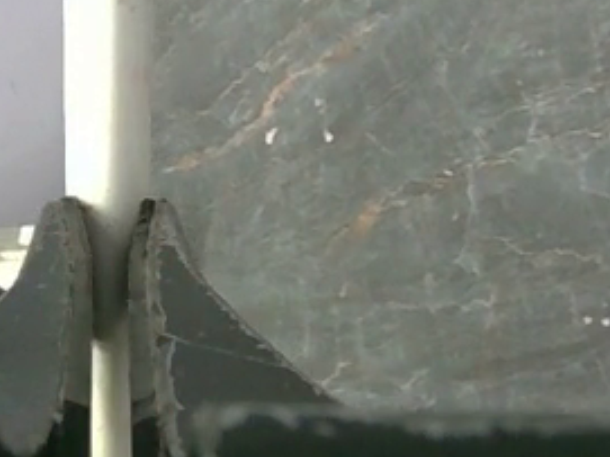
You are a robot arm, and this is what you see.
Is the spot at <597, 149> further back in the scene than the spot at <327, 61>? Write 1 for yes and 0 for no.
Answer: 0
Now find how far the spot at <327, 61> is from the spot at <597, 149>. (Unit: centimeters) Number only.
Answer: 17.6
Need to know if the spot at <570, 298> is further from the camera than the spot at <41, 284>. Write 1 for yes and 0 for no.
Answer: 1
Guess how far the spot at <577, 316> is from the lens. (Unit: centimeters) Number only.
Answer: 40.2
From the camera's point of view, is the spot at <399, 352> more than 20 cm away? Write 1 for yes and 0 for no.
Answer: 1
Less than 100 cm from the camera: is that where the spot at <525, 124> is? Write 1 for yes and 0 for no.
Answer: 1
